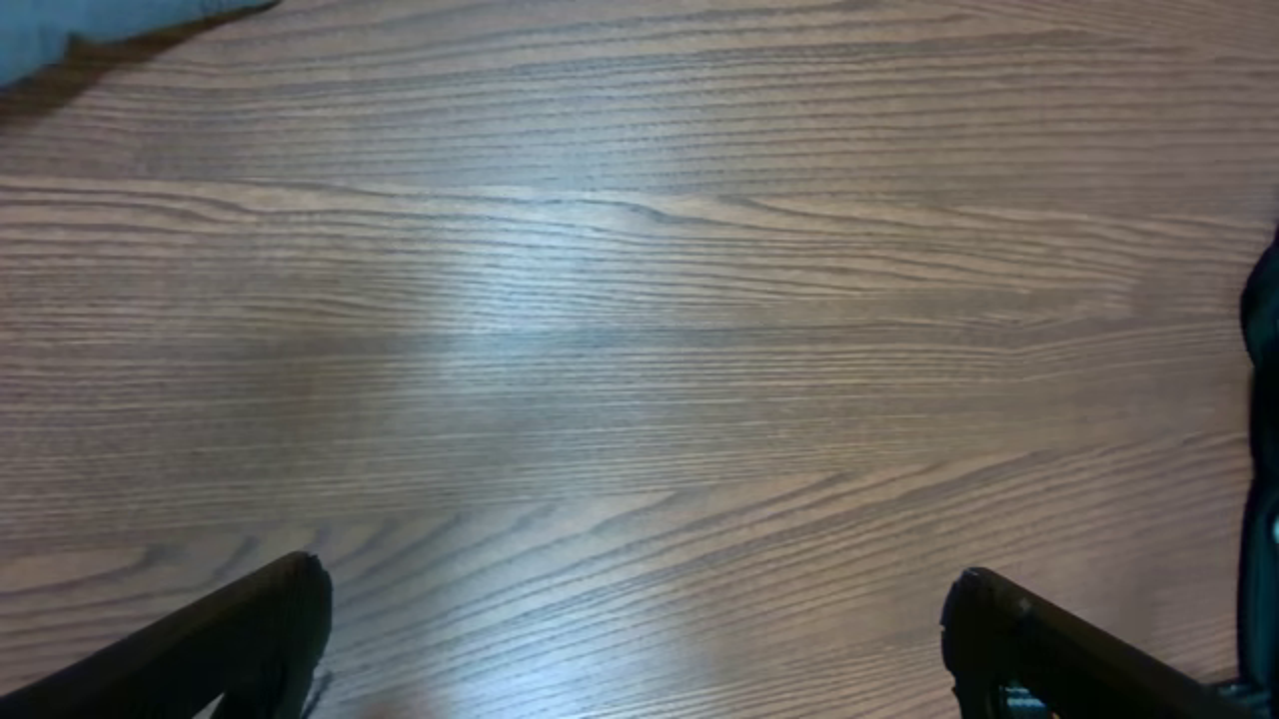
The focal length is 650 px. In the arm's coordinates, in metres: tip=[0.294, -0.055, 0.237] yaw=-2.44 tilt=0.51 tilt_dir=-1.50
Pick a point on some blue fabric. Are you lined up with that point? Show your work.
Blue fabric: at (36, 32)
Spot straight below the gripper: (489, 401)
Error right in the image ~ -0.156 m
Error up in the image ~ 0.139 m
Image right, in the arm's axes = (cos(yaw), sin(yaw)) = (cos(-2.44), sin(-2.44)) = (-0.764, -0.645)
Image up, in the arm's axes = (-sin(yaw), cos(yaw)) = (0.645, -0.764)
Move = error right * image right + error up * image up = -0.156 * (-0.764, -0.645) + 0.139 * (0.645, -0.764) = (0.209, -0.006) m
Goal = tip + move = (0.294, -0.055) + (0.209, -0.006) = (0.503, -0.061) m
Distance to move = sqrt(0.209**2 + (-0.006)**2) = 0.209 m
Lined up (within 0.02 m)? 0.209 >= 0.02, so no
